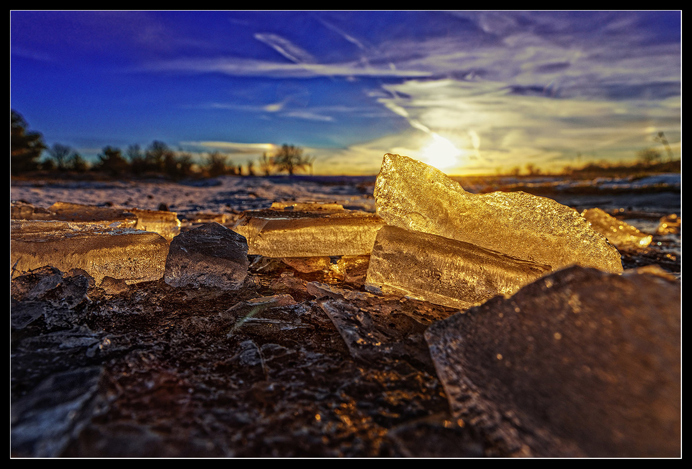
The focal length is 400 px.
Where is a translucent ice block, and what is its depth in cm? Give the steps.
Pixel: (488, 217)
Endpoints: (376, 184), (619, 256)
Size in the image = √((619 − 376)² + (256 − 184)²) = 253 px
Actual size ≈ 31.0 cm
Depth = focal length × actual size ÷ size in the image = 400 × 31.0 ÷ 253 = 49.0 cm
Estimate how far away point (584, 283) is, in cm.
28.4
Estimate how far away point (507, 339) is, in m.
0.31
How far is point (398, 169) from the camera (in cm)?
53.0
